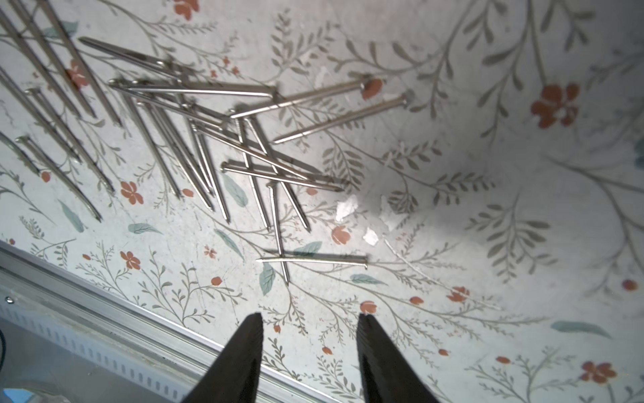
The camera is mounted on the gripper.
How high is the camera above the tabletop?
12.6 cm

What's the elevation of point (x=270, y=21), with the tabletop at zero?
0.0 cm

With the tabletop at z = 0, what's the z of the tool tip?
5.9 cm

